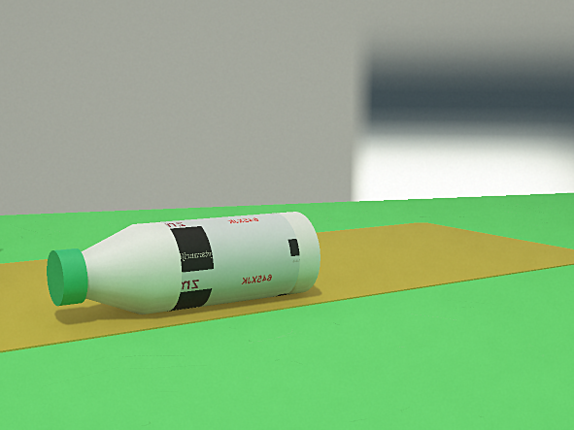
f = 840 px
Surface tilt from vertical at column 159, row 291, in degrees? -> approx. 19 deg
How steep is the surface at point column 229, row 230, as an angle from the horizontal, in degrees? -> approx. 37 deg
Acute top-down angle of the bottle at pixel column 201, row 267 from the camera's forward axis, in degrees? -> approx. 57 deg
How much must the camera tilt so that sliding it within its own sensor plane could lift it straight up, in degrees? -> approx. 8 deg
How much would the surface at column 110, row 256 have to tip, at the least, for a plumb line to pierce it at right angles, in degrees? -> approx. 52 deg
